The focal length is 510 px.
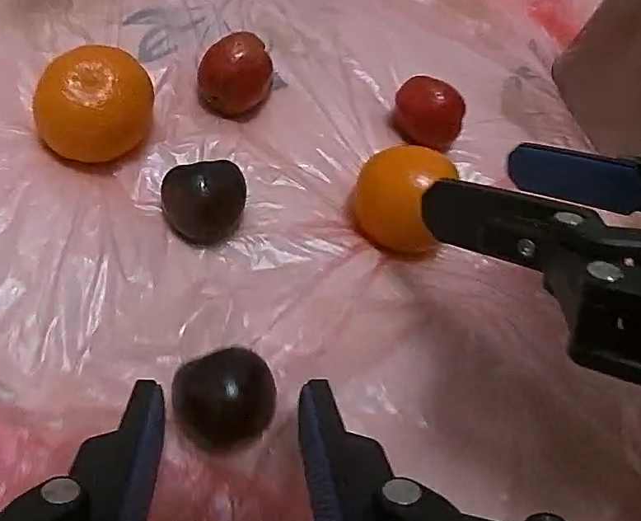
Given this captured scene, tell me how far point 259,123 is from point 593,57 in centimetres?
26.7

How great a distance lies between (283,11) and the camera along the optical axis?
24.2cm

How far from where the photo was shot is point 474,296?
7.07 inches

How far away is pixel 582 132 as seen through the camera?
1.034ft

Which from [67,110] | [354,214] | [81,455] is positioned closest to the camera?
[81,455]

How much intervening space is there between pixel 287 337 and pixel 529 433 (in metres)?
0.089

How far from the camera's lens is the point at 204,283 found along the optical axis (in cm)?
15.7

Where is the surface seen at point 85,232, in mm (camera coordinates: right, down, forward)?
(-76, -9, 153)

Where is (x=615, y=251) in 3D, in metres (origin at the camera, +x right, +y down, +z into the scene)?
(0.064, -0.002, 0.096)

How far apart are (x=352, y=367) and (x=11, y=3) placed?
22.5cm

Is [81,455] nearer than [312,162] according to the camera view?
Yes

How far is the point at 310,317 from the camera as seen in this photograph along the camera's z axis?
6.30 inches

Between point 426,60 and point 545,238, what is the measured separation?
0.179 metres

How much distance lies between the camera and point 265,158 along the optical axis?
191 mm

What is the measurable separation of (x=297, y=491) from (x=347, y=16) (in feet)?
0.777

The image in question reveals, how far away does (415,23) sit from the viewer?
0.279 metres

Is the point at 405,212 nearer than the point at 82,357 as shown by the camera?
No

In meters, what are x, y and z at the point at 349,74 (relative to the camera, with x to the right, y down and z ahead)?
(0.016, -0.087, 0.228)

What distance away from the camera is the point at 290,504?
0.407 feet

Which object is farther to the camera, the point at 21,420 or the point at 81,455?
the point at 21,420

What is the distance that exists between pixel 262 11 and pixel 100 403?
0.204 m

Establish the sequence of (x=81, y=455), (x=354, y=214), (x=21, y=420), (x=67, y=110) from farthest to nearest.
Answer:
(x=354, y=214)
(x=67, y=110)
(x=21, y=420)
(x=81, y=455)

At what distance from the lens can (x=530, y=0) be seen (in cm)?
37.2
